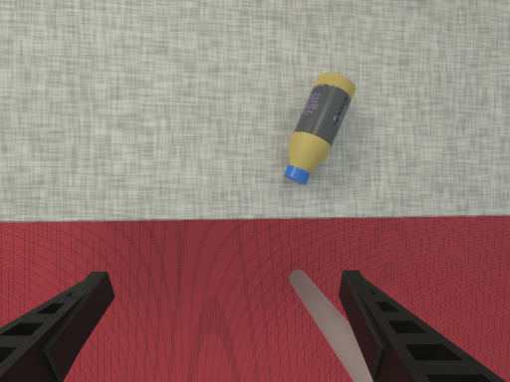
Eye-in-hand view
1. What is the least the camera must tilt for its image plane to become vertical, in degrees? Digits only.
85
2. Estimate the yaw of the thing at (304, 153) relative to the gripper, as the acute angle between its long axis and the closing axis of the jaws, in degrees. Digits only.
66
